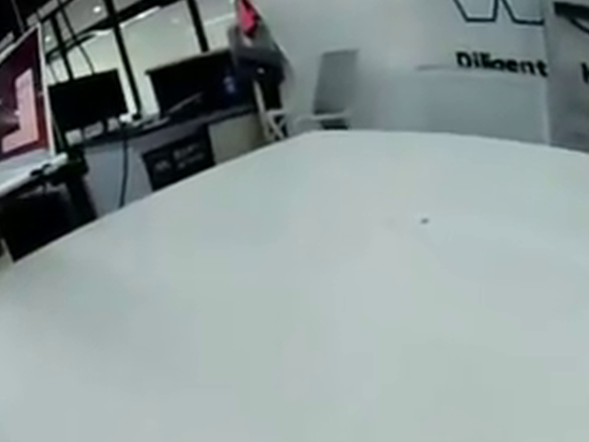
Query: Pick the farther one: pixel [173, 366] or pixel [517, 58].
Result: I'd go with pixel [517, 58].
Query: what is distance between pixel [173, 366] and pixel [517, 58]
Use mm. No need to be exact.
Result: Around 2459mm, point to point.
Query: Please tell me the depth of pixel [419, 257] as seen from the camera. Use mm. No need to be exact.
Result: Looks like 402mm.
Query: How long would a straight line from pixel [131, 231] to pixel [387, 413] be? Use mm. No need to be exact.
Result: Roughly 457mm in a straight line.
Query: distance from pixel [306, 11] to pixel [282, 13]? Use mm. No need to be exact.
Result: approx 142mm
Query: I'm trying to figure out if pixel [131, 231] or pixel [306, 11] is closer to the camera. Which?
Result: Pixel [131, 231] is closer.
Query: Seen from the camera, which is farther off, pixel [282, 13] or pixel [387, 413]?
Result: Pixel [282, 13].
